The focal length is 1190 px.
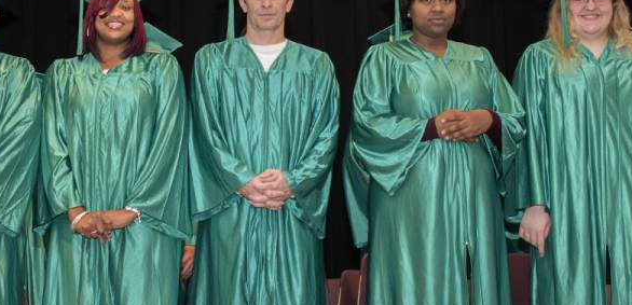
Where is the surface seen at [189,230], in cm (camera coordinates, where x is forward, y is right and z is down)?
(439, -47, 29)

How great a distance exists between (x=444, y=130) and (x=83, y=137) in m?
1.33

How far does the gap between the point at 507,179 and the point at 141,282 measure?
1.60 m

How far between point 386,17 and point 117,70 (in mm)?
4659

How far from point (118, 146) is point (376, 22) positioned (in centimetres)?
468

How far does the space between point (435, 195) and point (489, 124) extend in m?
0.34

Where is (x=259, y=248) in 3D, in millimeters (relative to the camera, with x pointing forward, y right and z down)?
(4378, -208, 354)

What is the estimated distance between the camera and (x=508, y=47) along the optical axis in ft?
29.4

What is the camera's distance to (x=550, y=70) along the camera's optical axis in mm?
4853

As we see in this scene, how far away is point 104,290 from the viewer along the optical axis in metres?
4.22

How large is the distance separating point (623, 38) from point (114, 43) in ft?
6.69

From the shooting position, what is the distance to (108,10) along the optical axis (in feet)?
14.4

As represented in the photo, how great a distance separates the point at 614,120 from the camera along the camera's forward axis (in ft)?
15.7

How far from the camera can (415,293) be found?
14.4 feet

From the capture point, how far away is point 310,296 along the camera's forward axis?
4410 mm

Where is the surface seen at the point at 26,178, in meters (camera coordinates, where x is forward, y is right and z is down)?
(4.32, -1.07, 0.09)

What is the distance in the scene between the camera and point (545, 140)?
15.8 ft

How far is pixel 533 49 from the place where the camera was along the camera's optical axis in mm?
4962
